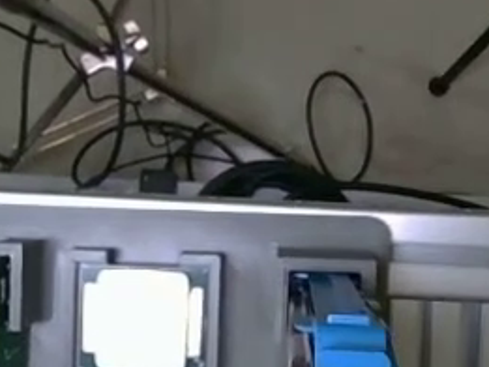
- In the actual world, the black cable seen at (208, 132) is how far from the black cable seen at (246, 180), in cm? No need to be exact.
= 10
